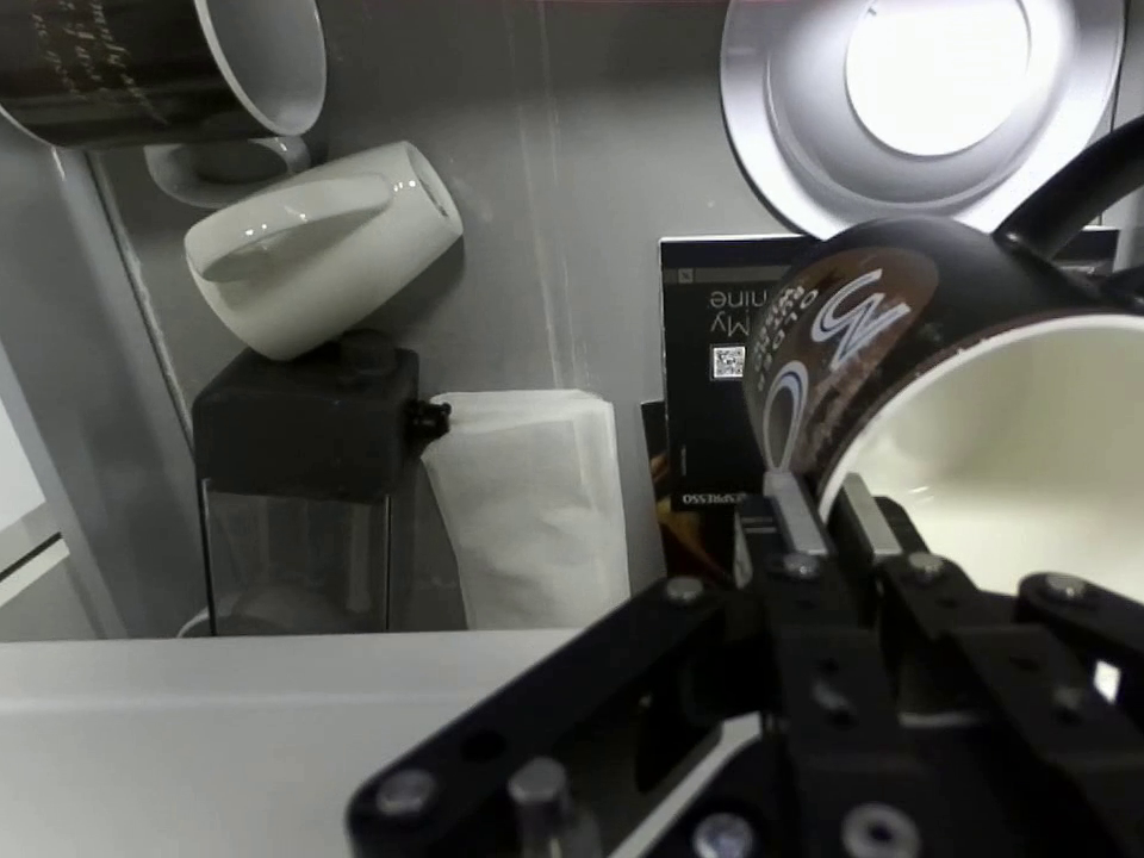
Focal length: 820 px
The white cup at (322, 255) appears at a camera distance of 34 centimetres.
Measured along its longest side, the white cup at (322, 255) is about 11 centimetres.
Comparing the saucer at (751, 84) with the dark mug at (132, 60), the nearer to the camera is the dark mug.
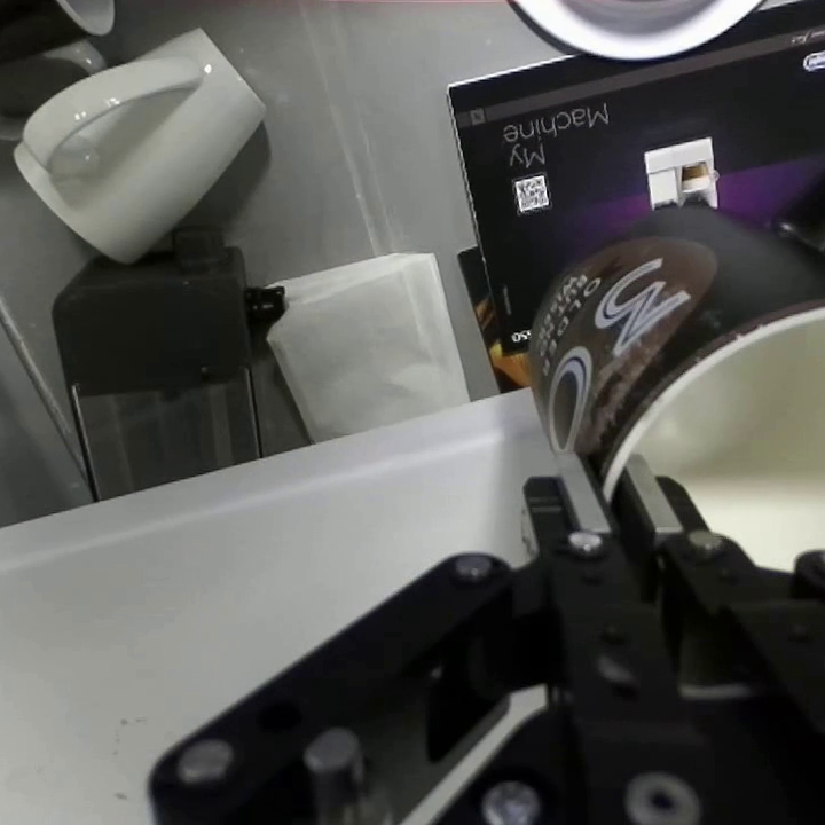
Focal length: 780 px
The tipped white mug at (148, 160) appears at a camera distance of 35 centimetres.
Comparing the white packet at (371, 343) with the dark container at (154, 316), the nearer to the camera is the dark container.
